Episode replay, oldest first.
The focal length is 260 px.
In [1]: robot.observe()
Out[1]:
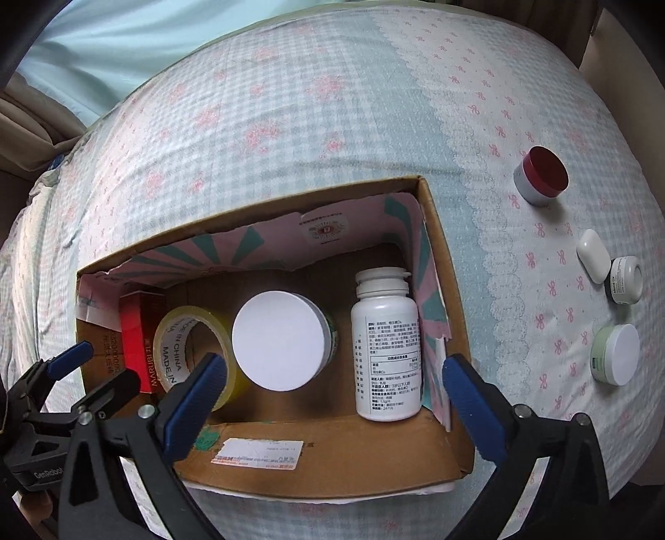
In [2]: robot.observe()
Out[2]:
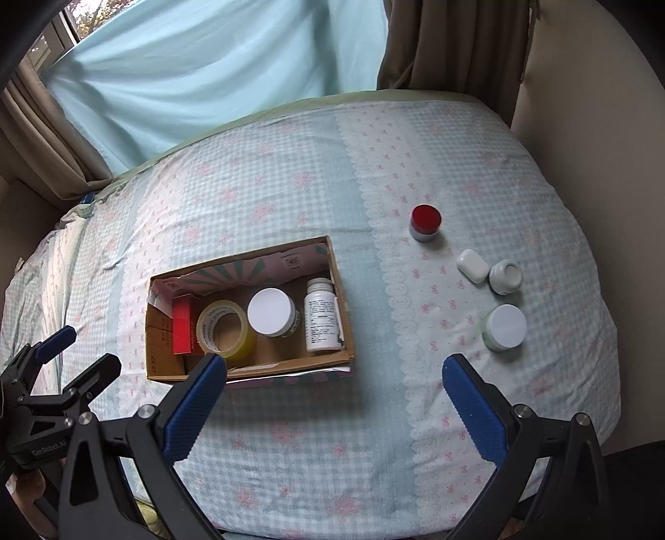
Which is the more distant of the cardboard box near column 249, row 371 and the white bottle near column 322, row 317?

the white bottle

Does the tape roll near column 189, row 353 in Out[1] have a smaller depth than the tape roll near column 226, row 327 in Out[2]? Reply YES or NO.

YES

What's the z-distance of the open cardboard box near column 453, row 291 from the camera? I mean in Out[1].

0.110 m

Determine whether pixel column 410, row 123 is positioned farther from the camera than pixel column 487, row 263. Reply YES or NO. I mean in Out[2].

YES

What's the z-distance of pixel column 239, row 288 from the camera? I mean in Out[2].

0.426 m

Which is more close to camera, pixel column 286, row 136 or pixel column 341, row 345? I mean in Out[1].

pixel column 341, row 345

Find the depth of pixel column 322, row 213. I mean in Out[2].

0.462 m

